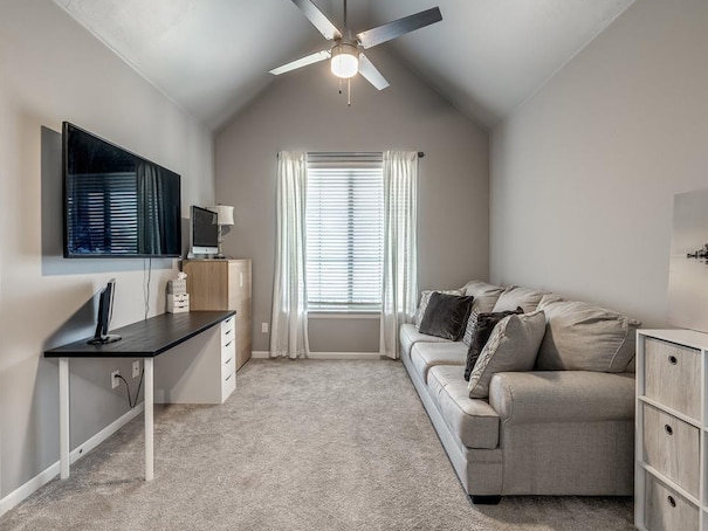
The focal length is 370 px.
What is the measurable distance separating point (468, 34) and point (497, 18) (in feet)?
1.31

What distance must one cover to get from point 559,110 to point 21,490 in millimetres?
4192

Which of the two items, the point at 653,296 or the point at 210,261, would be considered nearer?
the point at 653,296

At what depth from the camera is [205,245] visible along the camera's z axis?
3868 mm

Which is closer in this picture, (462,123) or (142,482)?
(142,482)

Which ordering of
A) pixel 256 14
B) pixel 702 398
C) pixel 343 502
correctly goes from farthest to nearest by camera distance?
1. pixel 256 14
2. pixel 343 502
3. pixel 702 398

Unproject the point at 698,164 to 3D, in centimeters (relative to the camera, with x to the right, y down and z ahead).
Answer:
(162, -48, 179)

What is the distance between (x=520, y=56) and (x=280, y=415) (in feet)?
11.3

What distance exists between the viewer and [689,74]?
1825mm

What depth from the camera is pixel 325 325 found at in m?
4.50

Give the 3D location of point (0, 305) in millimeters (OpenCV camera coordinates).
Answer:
(-1671, 190, 1730)

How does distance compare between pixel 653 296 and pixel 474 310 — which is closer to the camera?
pixel 653 296

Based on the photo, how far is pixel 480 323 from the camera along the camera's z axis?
236 centimetres

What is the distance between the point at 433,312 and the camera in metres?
3.67

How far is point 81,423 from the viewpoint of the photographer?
2.26 metres

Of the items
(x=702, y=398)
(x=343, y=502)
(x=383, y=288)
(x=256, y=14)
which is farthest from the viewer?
(x=383, y=288)

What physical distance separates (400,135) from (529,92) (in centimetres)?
145

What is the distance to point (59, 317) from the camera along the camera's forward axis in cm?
209

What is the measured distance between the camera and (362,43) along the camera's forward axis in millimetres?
2477

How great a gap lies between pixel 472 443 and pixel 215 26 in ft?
11.4

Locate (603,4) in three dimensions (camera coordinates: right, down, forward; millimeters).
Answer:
(1502, -1579, 2279)

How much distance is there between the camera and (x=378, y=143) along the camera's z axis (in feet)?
14.6

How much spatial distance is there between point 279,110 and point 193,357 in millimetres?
2978
